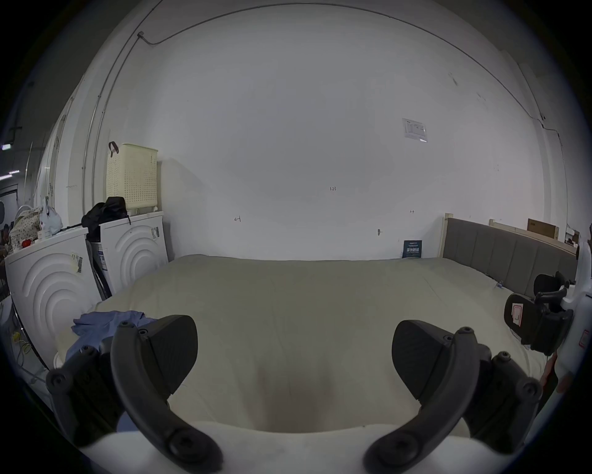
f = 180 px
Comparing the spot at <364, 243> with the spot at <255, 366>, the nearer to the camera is the spot at <255, 366>.
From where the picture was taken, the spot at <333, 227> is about 44.5 inches away.
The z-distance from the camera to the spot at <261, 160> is 41.5 inches.
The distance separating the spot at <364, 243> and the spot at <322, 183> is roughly 19.7 inches.
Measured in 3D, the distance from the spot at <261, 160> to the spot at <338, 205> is 22.8 inches.
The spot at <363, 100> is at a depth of 36.6 inches.
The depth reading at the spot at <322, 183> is 42.3 inches.
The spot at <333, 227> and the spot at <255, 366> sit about 37.0 inches from each other.
